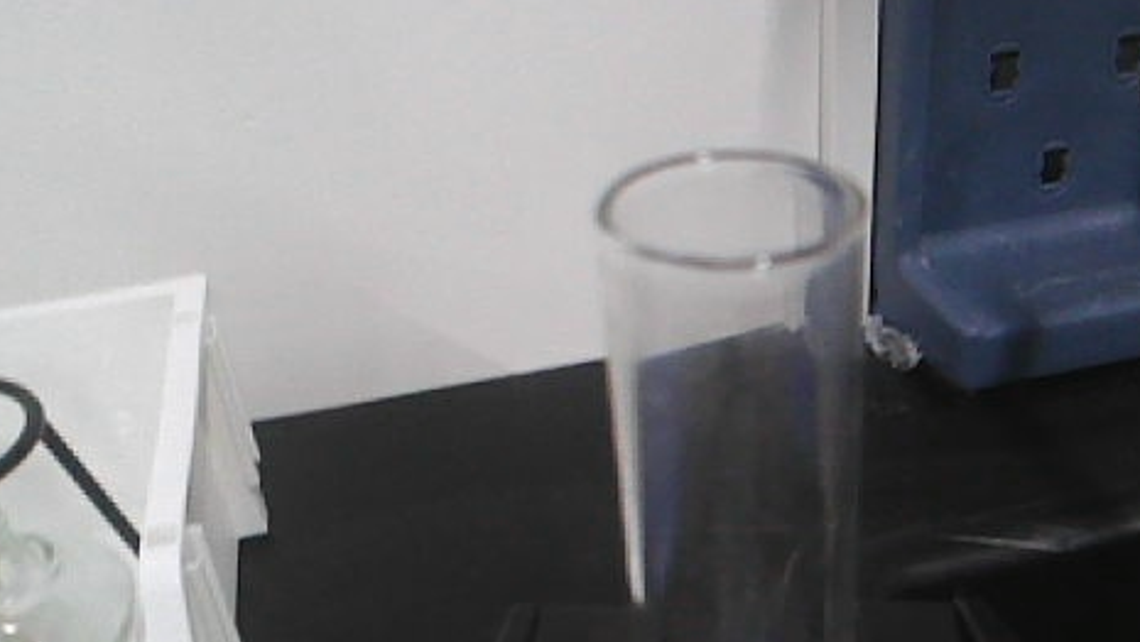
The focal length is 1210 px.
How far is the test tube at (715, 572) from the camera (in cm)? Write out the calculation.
Physical size ≈ 1.7 cm
Opposite edges: (628, 572), (851, 572)
Size in the image = 851 - 628 = 223 px
Depth = focal length · physical size / size in the image = 1210 · 1.7 / 223 = 9.2 cm
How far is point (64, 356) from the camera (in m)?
0.49
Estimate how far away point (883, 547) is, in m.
0.52
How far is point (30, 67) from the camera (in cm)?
50.3
